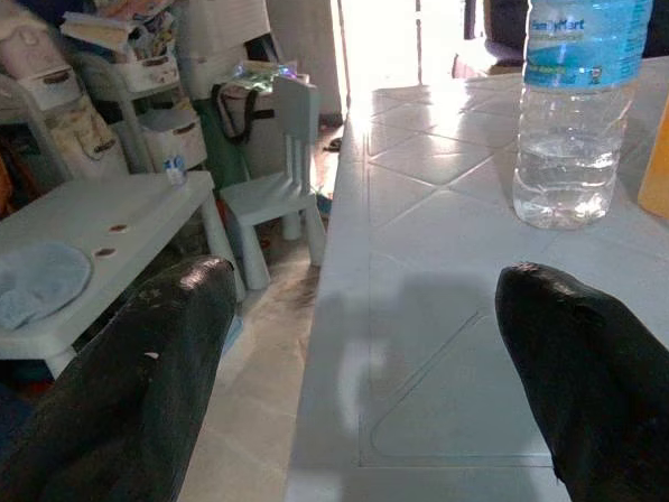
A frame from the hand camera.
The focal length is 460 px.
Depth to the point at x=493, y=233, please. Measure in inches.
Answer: 12.1 inches
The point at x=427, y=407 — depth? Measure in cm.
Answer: 19.5 centimeters
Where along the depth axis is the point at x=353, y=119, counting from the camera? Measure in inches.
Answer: 22.9 inches
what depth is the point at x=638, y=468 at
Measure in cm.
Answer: 6.0 centimeters
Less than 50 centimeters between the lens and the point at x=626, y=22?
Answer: Yes
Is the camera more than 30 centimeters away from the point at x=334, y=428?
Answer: No
